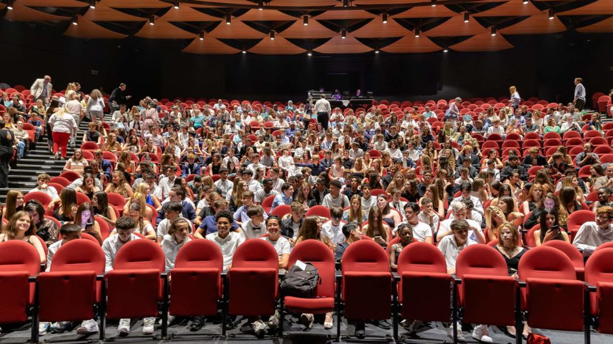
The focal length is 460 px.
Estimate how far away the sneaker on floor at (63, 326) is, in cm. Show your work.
Edge pixels: (50, 327), (72, 326)
Actual size ~ 20.0 cm
Apparent size = sqrt((72 - 50)**2 + (327 - 326)**2) = 22 px
Depth = focal length * actual size / apparent size = 460 * 20.0 / 22 = 418.2 cm
